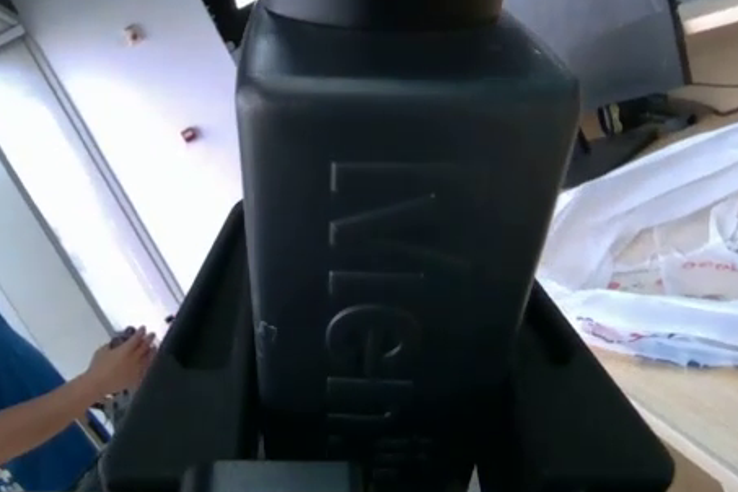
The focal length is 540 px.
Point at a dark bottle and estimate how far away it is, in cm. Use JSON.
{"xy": [408, 100], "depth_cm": 5.4}
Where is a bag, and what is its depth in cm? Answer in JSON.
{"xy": [689, 271], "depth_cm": 49.1}
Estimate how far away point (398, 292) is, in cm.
6.7
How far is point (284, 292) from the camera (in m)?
0.068
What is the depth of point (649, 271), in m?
0.526
